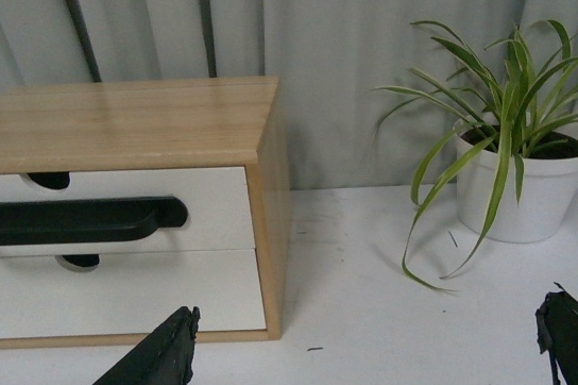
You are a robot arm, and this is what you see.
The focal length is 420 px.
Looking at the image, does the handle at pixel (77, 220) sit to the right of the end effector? no
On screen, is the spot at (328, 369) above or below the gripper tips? In the photo, the spot at (328, 369) is below the gripper tips.
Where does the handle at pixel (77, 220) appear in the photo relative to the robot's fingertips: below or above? The handle at pixel (77, 220) appears above the robot's fingertips in the photo.
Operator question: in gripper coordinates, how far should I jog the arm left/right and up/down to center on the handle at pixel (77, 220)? Shift 195mm to the left and 99mm down.
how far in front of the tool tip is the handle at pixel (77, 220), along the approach The handle at pixel (77, 220): 205mm.
